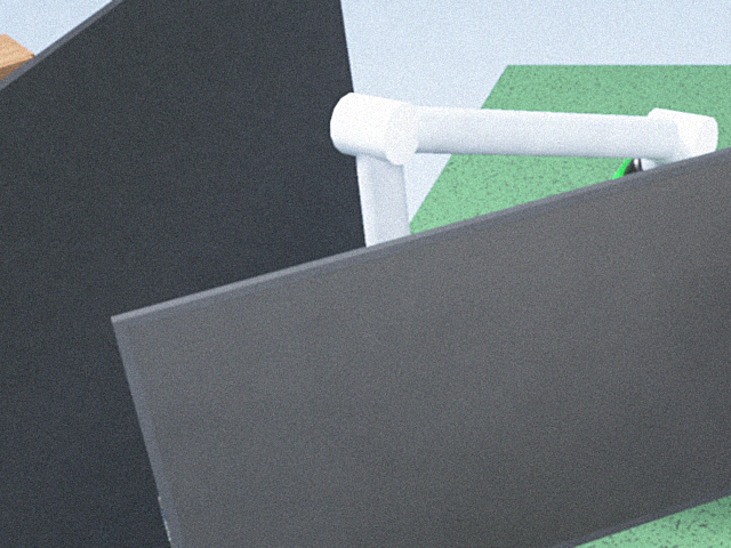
Query: What's the z-distance of the point at (254, 317) from the camera? (in cm) Round it. Format: JSON
Result: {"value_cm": 96}
Query: How far is the point at (568, 483) from me, looking through this camera? (in cm) Round it. Format: JSON
Result: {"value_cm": 114}
Query: Say which is more distant from the camera: the point at (118, 528) or the point at (275, 365). Format: JSON
Result: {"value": "point at (118, 528)"}
Query: Which is the closer of the two, the point at (403, 481) or the point at (275, 167)? Format: JSON
Result: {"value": "point at (403, 481)"}
